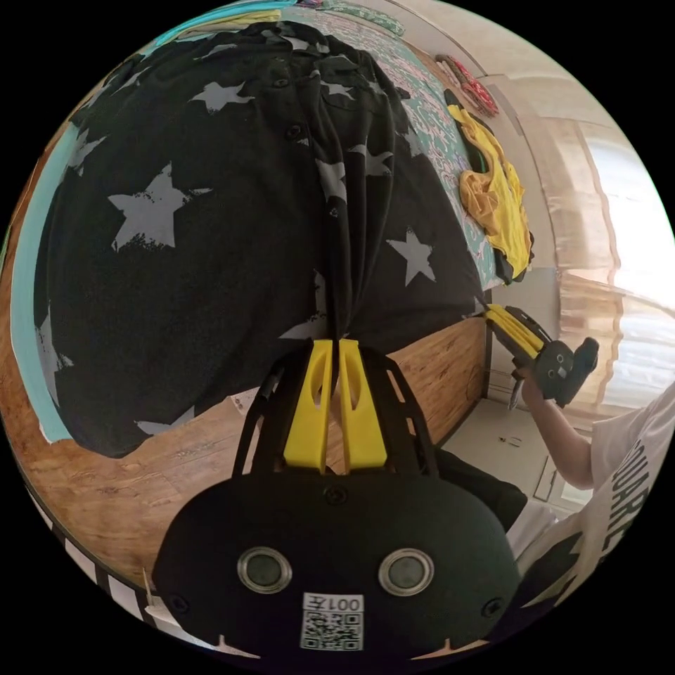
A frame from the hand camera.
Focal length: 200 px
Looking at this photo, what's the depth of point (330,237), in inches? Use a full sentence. Measured from the camera, point (330,237) is 6.4 inches away.
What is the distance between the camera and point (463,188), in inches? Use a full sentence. The distance between the lens and point (463,188) is 12.9 inches.
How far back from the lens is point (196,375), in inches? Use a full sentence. The picture puts point (196,375) at a depth of 5.2 inches.
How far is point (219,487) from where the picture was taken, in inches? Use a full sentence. Point (219,487) appears at a camera distance of 1.8 inches.
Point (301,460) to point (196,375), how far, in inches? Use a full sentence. distance from point (301,460) to point (196,375) is roughly 4.9 inches
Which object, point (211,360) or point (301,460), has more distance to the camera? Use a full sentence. Comparing point (211,360) with point (301,460), the object at greater depth is point (211,360).
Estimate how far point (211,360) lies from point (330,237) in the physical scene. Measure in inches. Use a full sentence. In the real scene, point (330,237) and point (211,360) are separated by 5.7 inches, point to point.
